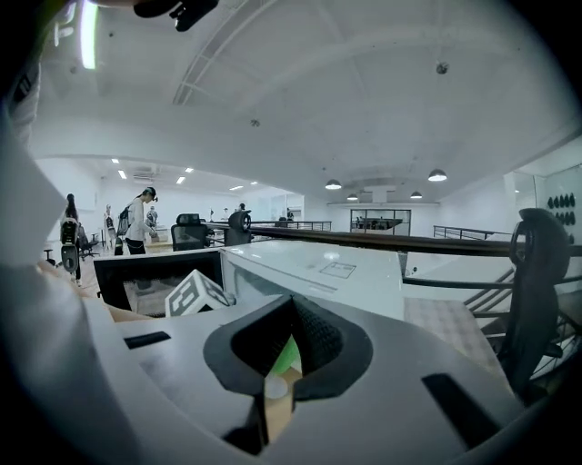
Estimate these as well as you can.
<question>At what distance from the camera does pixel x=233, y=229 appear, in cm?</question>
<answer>The distance from the camera to pixel x=233, y=229 is 104.2 centimeters.</answer>
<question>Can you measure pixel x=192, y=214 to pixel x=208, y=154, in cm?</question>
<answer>A straight line from pixel x=192, y=214 to pixel x=208, y=154 would be 189.2 centimeters long.</answer>
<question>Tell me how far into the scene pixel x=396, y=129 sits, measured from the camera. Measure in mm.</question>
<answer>The camera sees pixel x=396, y=129 at a depth of 2661 millimeters.</answer>
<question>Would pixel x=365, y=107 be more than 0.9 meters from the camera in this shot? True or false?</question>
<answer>true</answer>
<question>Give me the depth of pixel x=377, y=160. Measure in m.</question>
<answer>The distance between the lens and pixel x=377, y=160 is 4.387 meters.</answer>
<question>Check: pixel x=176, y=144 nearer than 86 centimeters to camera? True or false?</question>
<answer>false</answer>
